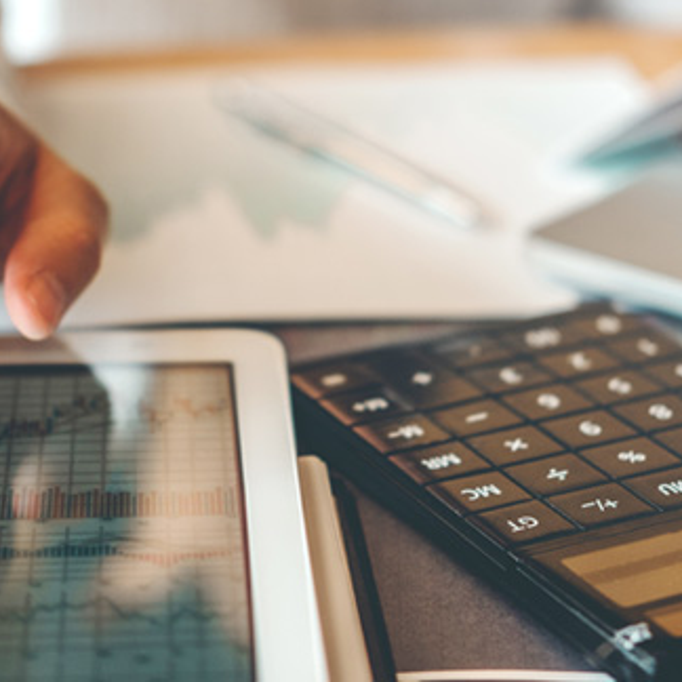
Q1. From the camera, how far is the silver pen at (x=348, y=152), in centimetres?
A1. 66.0

